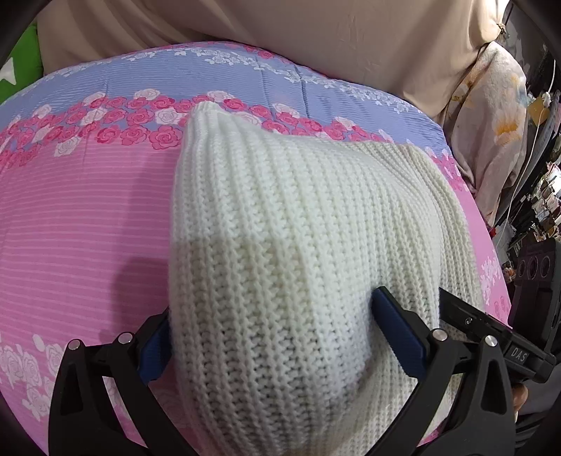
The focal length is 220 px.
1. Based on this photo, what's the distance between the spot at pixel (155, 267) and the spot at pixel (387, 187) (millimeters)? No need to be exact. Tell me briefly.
Approximately 152 millimetres.
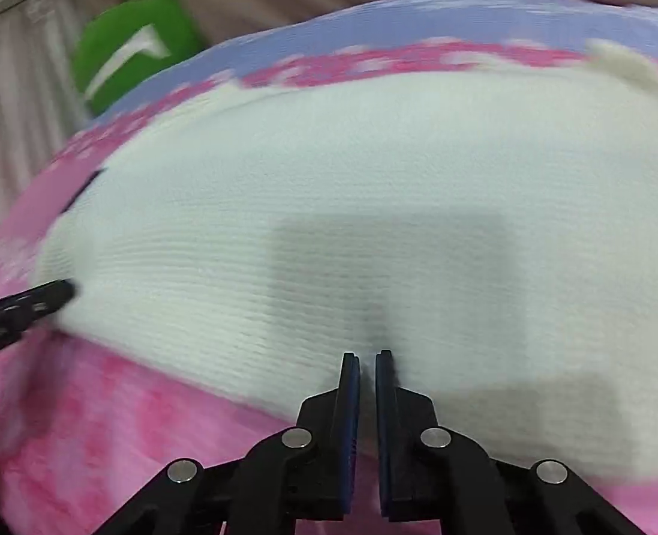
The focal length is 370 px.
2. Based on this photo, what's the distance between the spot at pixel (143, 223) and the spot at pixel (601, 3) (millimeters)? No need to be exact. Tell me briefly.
Approximately 665 millimetres.
